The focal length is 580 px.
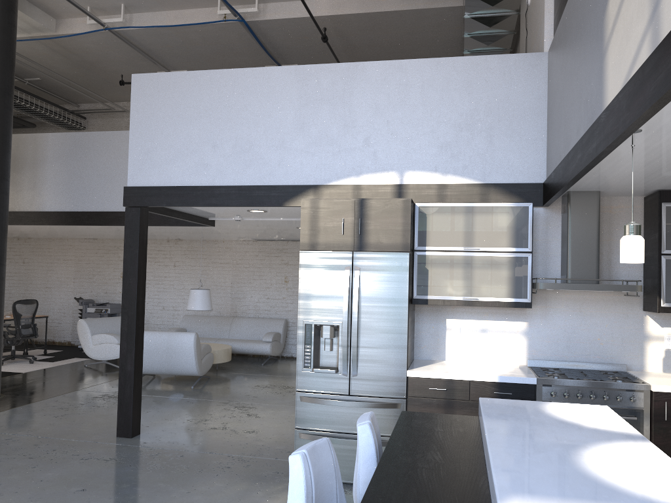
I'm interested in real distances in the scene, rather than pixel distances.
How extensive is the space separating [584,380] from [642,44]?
252cm

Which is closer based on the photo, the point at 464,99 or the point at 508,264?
the point at 508,264

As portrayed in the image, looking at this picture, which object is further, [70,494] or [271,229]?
[271,229]

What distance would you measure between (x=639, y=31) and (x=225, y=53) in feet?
26.6

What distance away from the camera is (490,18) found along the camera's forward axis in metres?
7.39

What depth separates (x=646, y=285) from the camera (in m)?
4.55

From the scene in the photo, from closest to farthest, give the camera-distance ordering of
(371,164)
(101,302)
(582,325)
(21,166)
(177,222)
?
(582,325)
(371,164)
(177,222)
(21,166)
(101,302)

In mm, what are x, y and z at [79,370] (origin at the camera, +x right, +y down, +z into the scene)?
(-4080, 1753, 9264)

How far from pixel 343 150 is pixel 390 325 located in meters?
1.72

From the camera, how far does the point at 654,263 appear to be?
4.36 metres

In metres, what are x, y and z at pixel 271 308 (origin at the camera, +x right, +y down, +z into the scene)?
(-1.26, 0.94, 11.42)

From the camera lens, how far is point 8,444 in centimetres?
520

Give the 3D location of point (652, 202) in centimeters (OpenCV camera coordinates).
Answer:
(243, -45, 445)

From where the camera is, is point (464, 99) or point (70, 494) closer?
point (70, 494)

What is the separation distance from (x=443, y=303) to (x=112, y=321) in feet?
24.4

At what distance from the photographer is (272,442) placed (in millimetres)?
5484

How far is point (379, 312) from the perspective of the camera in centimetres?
437

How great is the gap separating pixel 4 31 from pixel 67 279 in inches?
253

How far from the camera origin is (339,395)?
440cm

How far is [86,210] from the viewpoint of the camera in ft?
26.1

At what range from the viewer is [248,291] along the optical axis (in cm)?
1153

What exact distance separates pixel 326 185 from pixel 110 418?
11.4 ft

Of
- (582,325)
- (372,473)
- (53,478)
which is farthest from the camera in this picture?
(582,325)
